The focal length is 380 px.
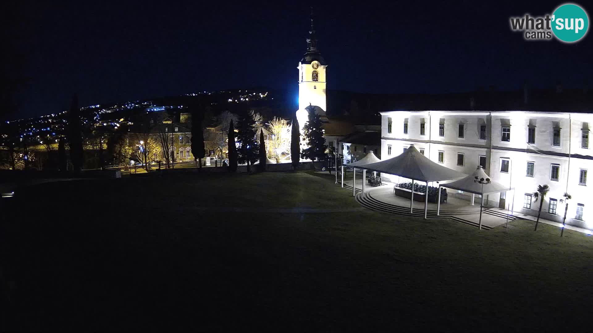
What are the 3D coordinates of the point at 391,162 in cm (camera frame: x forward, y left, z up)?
(2478, -614, 23)

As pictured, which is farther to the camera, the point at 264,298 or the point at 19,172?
the point at 19,172

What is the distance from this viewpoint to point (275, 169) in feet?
141

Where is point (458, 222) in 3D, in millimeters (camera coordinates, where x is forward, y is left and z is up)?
(20578, -8673, -3018)

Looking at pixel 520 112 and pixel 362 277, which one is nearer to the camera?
pixel 362 277

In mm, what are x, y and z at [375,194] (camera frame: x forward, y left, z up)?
(26453, -5410, -1903)

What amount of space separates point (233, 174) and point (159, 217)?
1647 centimetres

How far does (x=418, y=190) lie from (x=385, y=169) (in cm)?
271

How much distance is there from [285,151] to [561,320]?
45.2 meters

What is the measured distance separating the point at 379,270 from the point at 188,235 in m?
8.46

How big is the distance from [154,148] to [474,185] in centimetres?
4279

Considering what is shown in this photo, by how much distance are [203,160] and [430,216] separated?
38462 millimetres

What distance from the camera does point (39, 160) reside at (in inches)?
1984

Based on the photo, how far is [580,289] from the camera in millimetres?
12609

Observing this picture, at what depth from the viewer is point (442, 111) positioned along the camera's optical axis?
86.0ft

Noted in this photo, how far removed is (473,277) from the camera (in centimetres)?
1335

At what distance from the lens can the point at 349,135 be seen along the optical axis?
47219mm

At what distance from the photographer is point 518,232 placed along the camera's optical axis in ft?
61.7

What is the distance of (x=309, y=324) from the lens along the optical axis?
10.1 m

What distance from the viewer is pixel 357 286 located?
12.5m

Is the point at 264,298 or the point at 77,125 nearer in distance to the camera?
the point at 264,298

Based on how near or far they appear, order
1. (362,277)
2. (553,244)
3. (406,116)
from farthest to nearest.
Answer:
(406,116), (553,244), (362,277)

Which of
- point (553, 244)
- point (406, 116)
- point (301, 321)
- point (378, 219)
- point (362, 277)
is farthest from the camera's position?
point (406, 116)
